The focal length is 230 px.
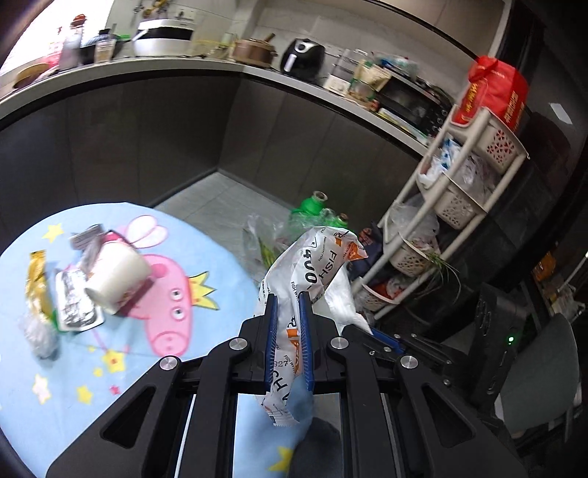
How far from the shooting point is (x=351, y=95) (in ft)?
3.437

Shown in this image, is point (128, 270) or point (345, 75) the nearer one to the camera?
point (128, 270)

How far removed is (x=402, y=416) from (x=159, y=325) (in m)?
0.274

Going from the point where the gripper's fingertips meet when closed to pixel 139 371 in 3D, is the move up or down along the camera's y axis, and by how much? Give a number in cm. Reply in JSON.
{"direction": "down", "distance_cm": 10.7}

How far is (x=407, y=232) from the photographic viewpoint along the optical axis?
0.736m

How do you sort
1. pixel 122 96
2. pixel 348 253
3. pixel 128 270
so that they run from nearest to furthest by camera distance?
1. pixel 348 253
2. pixel 128 270
3. pixel 122 96

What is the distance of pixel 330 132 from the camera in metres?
1.098

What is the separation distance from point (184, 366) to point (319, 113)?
1.265m

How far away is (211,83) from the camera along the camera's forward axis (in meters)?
0.896

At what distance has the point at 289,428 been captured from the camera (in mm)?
203

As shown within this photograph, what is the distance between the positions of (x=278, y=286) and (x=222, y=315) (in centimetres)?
17.1

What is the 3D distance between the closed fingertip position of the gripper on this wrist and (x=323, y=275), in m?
0.032

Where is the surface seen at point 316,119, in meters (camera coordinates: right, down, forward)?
(0.151, -0.694, 1.084)

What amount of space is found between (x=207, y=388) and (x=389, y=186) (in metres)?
1.293

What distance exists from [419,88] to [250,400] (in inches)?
59.69

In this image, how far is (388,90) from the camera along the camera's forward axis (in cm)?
106.1

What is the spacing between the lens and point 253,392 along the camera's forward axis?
67 millimetres

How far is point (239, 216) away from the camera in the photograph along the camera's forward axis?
51.28 inches

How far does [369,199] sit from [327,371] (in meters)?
1.295

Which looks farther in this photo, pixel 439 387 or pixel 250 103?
pixel 250 103

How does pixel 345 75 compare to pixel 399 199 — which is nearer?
pixel 399 199

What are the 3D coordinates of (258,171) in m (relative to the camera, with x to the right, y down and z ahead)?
(-0.200, -0.496, 1.422)

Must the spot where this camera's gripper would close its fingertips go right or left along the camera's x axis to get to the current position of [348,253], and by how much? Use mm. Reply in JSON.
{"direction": "right", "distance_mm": 43}

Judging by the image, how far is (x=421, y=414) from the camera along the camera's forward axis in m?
0.042

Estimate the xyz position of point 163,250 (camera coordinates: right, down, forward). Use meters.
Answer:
(-0.192, 0.005, 0.310)

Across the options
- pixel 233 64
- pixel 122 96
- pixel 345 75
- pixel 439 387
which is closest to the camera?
pixel 439 387

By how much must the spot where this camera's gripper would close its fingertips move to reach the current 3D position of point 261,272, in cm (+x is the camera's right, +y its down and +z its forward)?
(-12.9, 8.6, 95.5)
